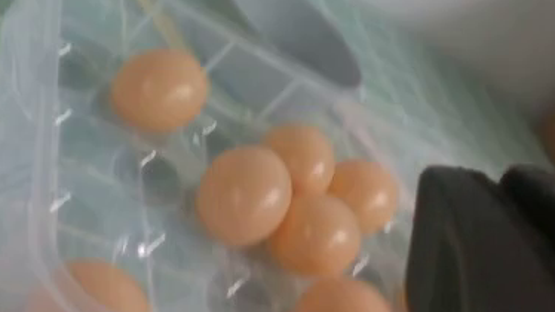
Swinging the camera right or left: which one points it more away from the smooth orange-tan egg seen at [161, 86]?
Right
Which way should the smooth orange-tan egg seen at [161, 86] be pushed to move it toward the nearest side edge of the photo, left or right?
Left
